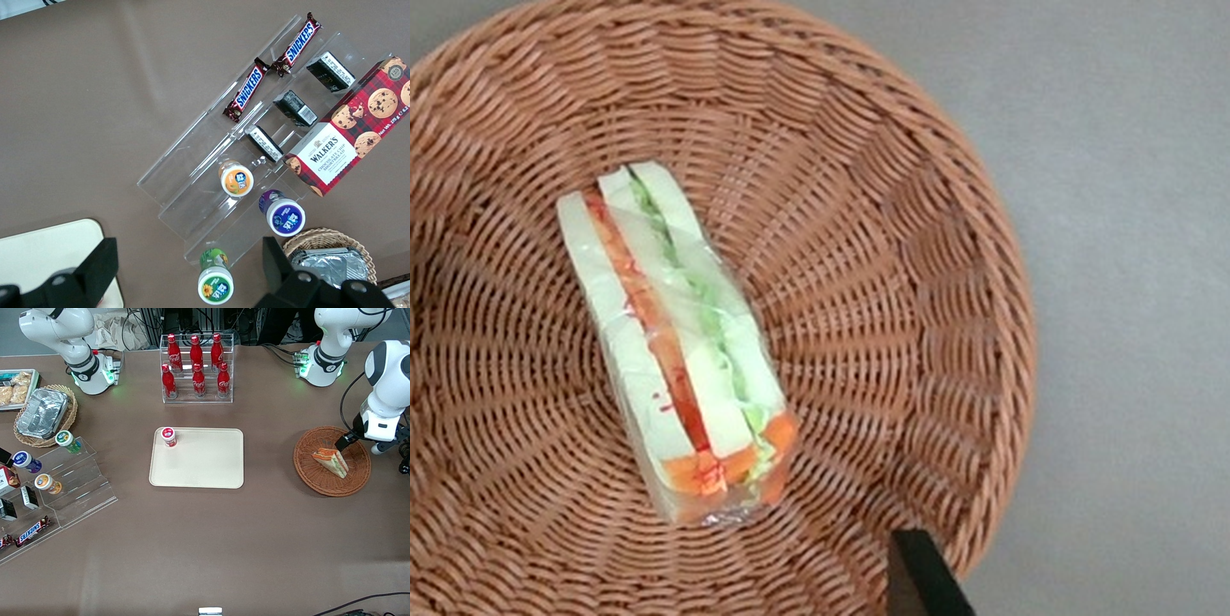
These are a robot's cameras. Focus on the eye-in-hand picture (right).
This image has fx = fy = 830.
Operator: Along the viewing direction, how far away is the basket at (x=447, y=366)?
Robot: 0.352 m
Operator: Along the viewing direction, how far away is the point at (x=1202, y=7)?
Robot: 0.366 m
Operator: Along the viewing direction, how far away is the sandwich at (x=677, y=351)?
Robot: 0.265 m
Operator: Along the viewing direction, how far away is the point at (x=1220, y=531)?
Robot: 0.408 m
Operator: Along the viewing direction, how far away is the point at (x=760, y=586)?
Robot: 0.376 m
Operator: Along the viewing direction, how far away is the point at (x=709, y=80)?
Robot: 0.333 m
